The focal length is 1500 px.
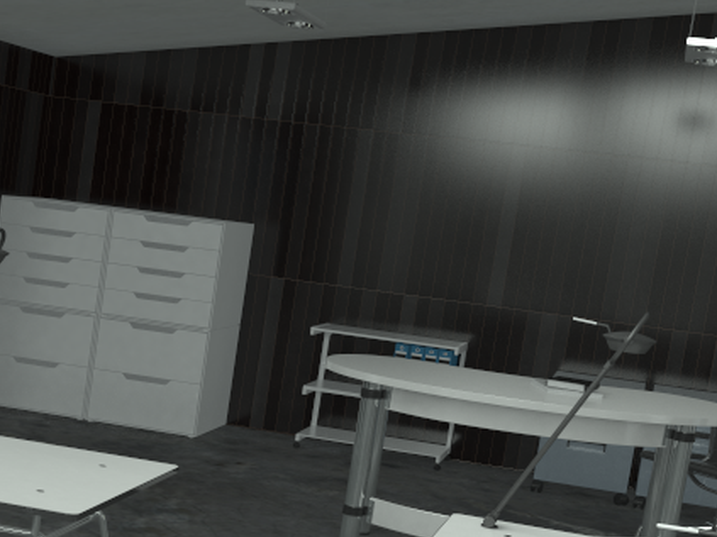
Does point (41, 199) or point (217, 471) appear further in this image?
point (41, 199)

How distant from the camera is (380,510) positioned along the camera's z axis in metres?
5.64

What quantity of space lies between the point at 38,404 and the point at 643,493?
3.27 metres

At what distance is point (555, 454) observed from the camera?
766 cm

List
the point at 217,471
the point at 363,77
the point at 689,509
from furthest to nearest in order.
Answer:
the point at 363,77
the point at 689,509
the point at 217,471

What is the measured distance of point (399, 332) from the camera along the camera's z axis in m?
8.38

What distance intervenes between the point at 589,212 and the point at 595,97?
611 mm

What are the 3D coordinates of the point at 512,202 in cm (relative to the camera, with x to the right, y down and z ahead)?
(83, -35, 824)

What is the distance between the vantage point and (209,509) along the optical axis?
20.7 ft

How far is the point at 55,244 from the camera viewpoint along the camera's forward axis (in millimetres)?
8137

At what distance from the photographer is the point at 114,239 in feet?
26.5

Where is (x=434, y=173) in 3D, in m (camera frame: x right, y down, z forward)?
(0.41, -0.52, 8.33)

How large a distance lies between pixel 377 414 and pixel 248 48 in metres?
3.46

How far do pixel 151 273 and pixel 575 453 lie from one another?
265 cm

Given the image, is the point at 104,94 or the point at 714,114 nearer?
the point at 714,114

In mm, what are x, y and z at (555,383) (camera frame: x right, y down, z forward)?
(740, 437, 5709)

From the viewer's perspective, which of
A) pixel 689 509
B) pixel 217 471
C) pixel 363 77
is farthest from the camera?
pixel 363 77

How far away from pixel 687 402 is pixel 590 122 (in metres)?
2.59

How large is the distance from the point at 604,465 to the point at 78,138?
3540mm

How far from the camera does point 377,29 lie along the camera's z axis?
8.17 meters

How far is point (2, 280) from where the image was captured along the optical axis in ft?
26.9

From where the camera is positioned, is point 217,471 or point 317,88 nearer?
point 217,471

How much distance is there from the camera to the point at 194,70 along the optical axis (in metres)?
8.59
